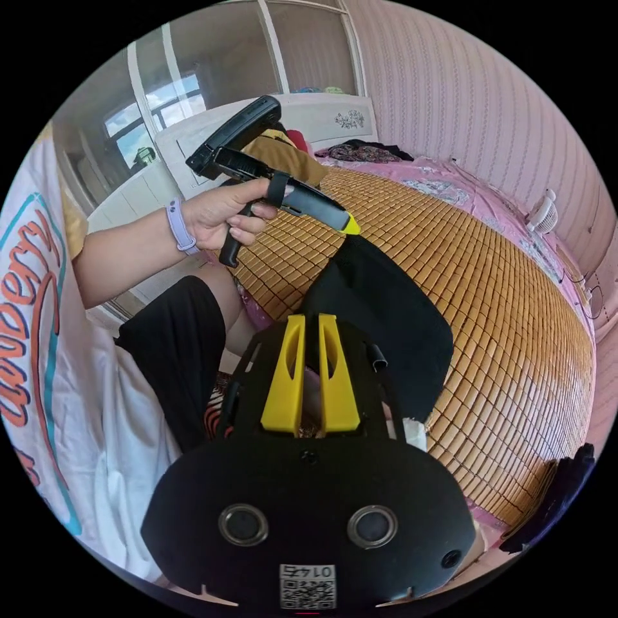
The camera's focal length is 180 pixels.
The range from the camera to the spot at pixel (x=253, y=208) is 187mm.
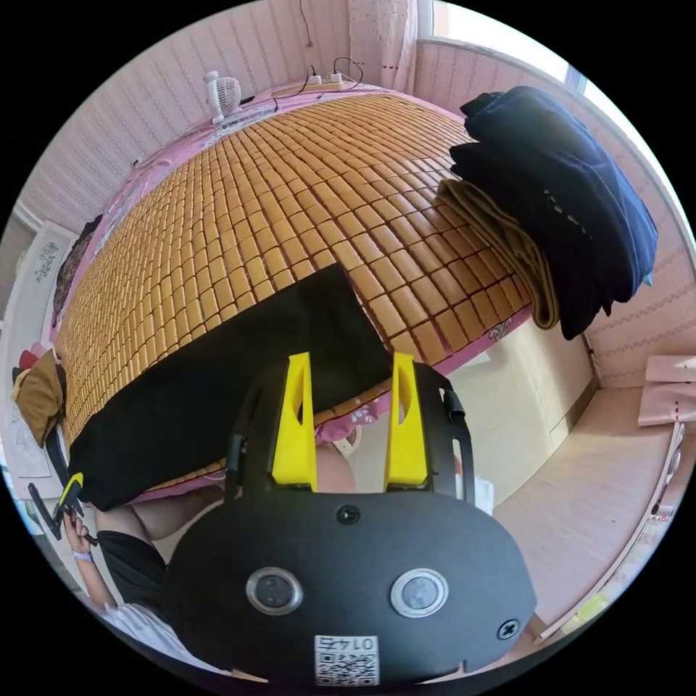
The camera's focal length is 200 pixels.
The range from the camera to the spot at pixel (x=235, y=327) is 202mm.
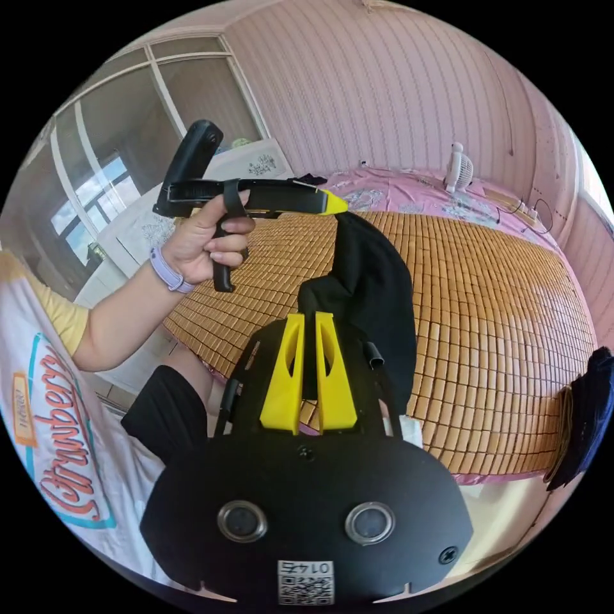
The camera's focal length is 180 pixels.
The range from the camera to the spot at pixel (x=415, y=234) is 563mm.
